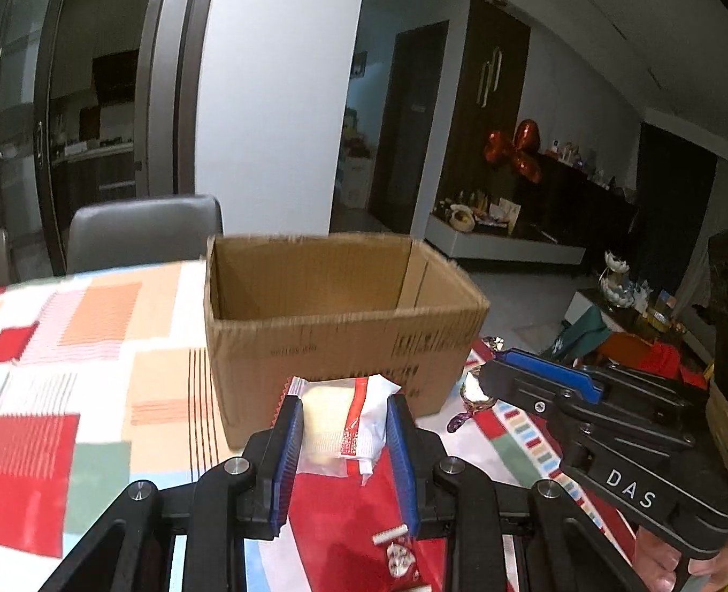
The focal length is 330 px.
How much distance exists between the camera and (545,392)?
0.120 m

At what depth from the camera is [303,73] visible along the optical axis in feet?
3.529

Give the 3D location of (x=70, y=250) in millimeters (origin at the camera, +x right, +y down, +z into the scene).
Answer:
(-631, -117, 497)

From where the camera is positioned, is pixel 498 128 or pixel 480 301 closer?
pixel 480 301

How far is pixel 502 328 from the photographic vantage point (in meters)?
1.970

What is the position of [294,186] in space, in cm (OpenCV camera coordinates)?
(-28.8, -47.4, 133.3)

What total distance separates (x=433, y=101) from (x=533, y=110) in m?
0.934

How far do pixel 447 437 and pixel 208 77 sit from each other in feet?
4.413

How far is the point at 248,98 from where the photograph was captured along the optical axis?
105.5cm

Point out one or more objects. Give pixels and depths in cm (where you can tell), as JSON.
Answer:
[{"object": "colourful patchwork cloth", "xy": [27, 386]}, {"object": "cluttered side table", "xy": [625, 312], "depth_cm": 157.8}, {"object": "open cardboard box", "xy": [337, 332], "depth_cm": 22.7}]

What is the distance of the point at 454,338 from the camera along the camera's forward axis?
279 millimetres

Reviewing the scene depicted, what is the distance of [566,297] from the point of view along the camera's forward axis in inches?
104.60

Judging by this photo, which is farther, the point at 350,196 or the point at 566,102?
the point at 350,196

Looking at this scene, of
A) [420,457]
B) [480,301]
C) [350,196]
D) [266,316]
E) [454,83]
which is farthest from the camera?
[350,196]

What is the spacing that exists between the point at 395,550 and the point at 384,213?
341.7 cm

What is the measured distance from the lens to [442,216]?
245.9cm

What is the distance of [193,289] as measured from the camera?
492 millimetres

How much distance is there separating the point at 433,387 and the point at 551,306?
101.39 inches
